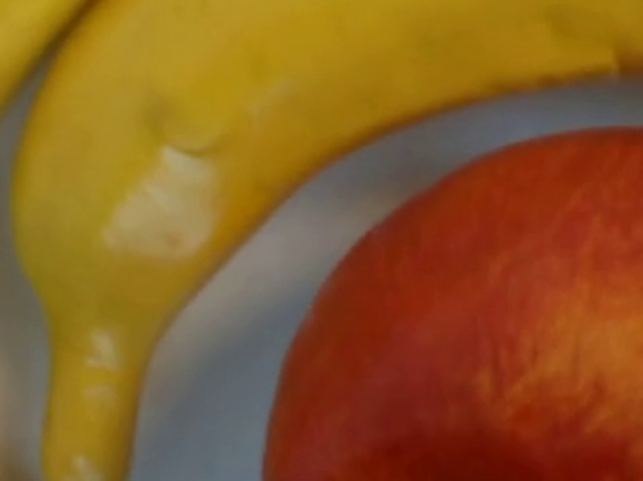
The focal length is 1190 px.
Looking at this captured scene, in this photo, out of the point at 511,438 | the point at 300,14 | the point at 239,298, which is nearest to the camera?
the point at 511,438

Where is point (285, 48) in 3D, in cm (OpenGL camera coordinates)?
(-0.4, 2.2, -14.0)

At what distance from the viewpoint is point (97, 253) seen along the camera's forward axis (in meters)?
0.149

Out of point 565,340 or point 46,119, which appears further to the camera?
point 46,119

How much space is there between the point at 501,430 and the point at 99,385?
7.1 cm

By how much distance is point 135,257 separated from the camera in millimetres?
148

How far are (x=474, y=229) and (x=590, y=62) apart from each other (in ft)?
0.120

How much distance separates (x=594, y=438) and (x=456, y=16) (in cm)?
5.7

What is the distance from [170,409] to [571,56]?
8.1 cm

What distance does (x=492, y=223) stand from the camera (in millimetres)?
112

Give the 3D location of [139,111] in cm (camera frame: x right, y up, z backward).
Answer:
(-2.2, 1.6, -14.4)

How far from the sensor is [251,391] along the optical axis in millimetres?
179

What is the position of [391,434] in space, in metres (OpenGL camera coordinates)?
(0.006, -0.018, -0.109)

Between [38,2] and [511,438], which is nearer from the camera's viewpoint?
[511,438]

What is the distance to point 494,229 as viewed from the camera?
112mm

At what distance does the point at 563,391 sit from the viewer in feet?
0.333

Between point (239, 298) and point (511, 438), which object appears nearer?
point (511, 438)

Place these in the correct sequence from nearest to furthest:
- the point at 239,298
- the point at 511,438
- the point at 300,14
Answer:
the point at 511,438 < the point at 300,14 < the point at 239,298

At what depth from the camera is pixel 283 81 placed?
5.55 inches

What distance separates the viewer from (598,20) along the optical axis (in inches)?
5.38

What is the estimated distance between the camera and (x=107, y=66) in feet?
0.472

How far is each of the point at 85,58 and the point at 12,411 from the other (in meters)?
0.066

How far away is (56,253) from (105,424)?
1.03 inches
